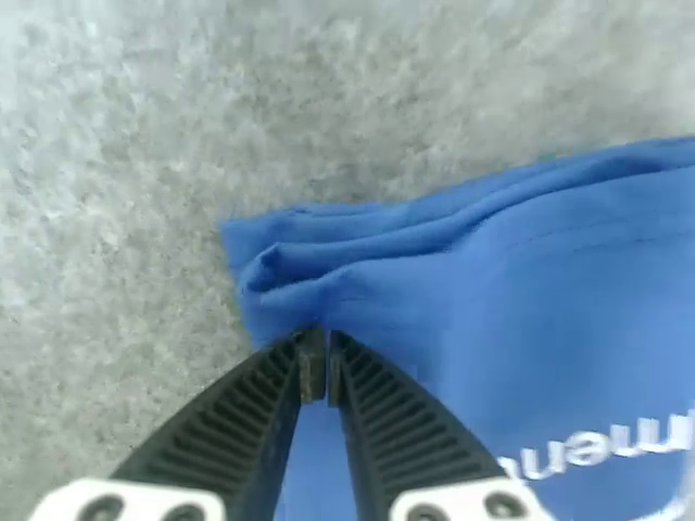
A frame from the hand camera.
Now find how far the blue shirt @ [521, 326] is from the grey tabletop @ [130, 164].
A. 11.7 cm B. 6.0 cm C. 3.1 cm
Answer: A
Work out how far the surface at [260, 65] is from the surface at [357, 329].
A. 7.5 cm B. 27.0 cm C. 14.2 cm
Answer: A
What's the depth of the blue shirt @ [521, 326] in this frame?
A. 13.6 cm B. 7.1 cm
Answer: A
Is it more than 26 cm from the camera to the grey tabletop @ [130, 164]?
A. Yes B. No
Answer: B
